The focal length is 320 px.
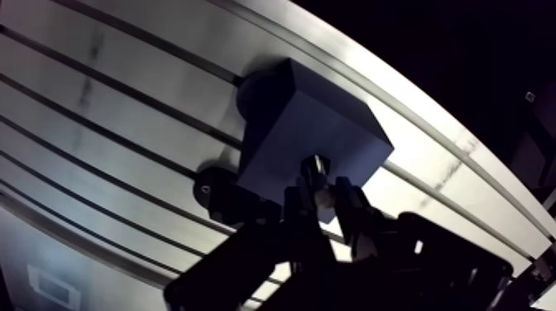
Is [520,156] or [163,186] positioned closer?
[163,186]

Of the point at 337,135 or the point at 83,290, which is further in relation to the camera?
the point at 83,290

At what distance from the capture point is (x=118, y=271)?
0.354 meters

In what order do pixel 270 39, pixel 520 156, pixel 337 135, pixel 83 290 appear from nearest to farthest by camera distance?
pixel 337 135, pixel 270 39, pixel 83 290, pixel 520 156

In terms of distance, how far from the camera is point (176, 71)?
237 millimetres

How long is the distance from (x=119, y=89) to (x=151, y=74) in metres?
0.036

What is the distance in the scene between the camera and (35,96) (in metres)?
0.248

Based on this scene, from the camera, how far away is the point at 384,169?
0.282 m

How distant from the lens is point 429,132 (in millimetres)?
266

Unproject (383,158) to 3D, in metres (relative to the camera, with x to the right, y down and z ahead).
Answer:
(0.074, 0.000, 0.192)

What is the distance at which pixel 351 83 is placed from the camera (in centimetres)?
24.0

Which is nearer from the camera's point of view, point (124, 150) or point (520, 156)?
point (124, 150)

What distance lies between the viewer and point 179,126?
0.263 metres

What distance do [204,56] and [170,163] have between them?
0.109 m

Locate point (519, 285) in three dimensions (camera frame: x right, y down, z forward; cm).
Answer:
(116.4, 58.5, 102.7)

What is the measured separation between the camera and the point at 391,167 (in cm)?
28.5

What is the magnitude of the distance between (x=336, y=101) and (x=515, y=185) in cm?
27.7

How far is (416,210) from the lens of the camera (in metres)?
0.308

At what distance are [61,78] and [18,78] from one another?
0.058 m

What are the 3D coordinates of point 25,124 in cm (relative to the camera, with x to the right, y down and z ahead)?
(-25.1, -3.6, 26.0)

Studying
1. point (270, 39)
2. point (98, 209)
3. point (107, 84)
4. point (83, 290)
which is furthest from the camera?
point (83, 290)

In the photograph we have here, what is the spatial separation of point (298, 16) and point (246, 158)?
0.110 m
